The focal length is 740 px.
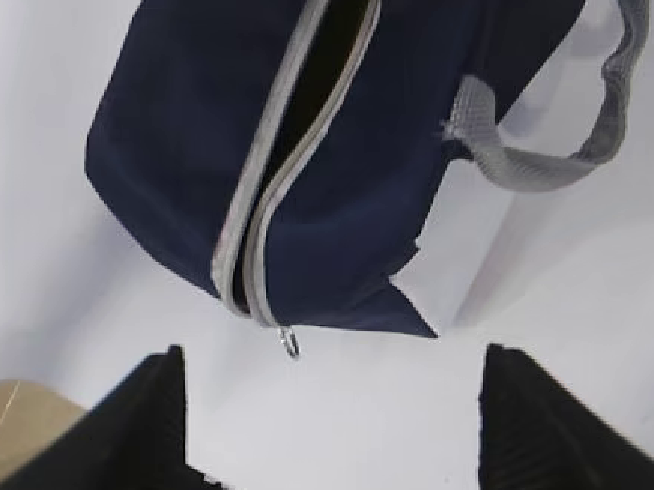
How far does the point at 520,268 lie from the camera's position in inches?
15.70

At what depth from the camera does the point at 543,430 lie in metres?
0.09

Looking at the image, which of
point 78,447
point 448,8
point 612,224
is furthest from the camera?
point 612,224

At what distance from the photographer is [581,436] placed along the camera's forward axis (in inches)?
3.52

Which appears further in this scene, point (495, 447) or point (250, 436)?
point (250, 436)

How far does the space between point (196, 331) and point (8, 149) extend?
0.560ft

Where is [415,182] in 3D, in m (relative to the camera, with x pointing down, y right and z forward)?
(-0.016, 0.023, 0.193)

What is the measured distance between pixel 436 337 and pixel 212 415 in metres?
0.14

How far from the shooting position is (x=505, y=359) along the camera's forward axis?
11.2 centimetres

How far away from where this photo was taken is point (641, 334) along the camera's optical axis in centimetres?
38.1

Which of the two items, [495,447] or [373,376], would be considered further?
[373,376]

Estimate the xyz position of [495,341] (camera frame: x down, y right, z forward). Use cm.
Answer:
(5.2, 9.1, 39.7)

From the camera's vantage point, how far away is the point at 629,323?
0.38 m

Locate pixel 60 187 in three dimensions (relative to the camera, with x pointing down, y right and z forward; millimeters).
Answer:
(-36, -165, 460)

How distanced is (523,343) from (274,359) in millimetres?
139

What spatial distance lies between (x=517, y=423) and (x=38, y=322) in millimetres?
410

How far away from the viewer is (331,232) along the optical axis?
19.5 cm

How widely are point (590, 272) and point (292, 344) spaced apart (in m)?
0.17

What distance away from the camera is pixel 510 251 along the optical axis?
0.40 m

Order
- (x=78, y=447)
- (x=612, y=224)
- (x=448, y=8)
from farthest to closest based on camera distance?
(x=612, y=224) > (x=448, y=8) > (x=78, y=447)

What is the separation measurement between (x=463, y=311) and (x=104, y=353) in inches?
8.39

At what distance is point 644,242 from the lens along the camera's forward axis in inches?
15.24

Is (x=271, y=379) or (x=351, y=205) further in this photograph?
(x=271, y=379)
